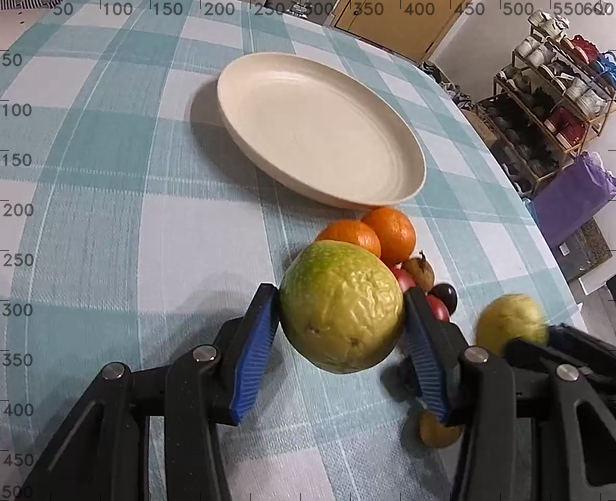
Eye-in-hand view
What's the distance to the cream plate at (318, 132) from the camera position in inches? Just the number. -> 11.3
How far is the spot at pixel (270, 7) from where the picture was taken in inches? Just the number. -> 53.0
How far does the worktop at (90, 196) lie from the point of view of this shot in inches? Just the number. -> 6.6
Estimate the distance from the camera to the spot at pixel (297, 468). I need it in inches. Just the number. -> 5.3
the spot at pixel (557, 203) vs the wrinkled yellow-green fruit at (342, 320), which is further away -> spot at pixel (557, 203)
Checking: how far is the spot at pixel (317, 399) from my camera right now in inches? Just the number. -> 6.4
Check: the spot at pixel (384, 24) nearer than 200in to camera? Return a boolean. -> true
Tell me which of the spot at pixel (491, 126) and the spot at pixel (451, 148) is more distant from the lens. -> spot at pixel (491, 126)
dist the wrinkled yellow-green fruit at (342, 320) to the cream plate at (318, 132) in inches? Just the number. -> 9.0
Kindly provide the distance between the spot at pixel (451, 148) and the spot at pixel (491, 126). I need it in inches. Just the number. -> 62.7
